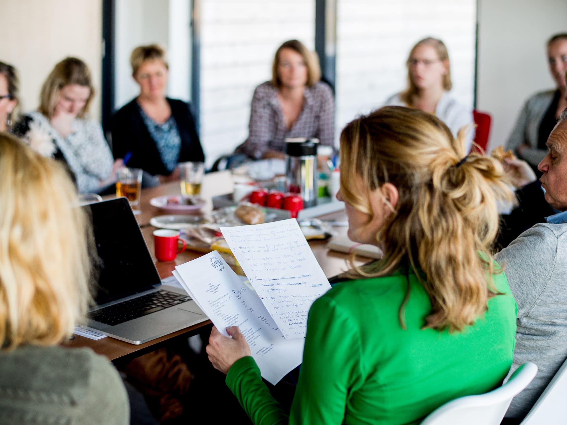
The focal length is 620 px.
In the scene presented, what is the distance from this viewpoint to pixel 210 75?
5759 millimetres

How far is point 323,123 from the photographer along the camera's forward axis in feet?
13.6

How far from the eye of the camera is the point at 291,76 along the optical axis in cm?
403

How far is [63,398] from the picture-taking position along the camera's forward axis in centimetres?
74

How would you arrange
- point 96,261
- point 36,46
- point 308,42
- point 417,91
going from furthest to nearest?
point 308,42
point 36,46
point 417,91
point 96,261

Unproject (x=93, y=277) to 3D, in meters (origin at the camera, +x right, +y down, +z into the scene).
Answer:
(-0.48, 0.16, 1.57)

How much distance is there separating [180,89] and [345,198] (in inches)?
188

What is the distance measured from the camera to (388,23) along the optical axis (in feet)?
17.5

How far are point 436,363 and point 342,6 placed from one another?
4.73m

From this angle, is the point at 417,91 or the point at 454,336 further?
the point at 417,91

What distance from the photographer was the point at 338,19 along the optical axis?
5.32 metres

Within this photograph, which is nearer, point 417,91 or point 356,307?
point 356,307

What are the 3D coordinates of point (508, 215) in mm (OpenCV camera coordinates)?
(883, 13, 2431)

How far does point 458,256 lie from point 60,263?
2.01 feet

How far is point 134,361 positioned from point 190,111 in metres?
2.32

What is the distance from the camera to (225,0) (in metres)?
5.60

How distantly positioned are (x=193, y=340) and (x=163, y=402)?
240 millimetres

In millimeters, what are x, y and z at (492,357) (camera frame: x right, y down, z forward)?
(362, 250, 1073)

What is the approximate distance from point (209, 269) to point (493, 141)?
403 centimetres

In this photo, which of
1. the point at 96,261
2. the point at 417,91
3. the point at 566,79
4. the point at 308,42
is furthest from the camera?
the point at 308,42

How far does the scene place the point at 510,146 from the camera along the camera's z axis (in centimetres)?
412

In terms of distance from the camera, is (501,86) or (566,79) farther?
(501,86)

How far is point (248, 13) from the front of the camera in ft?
18.5
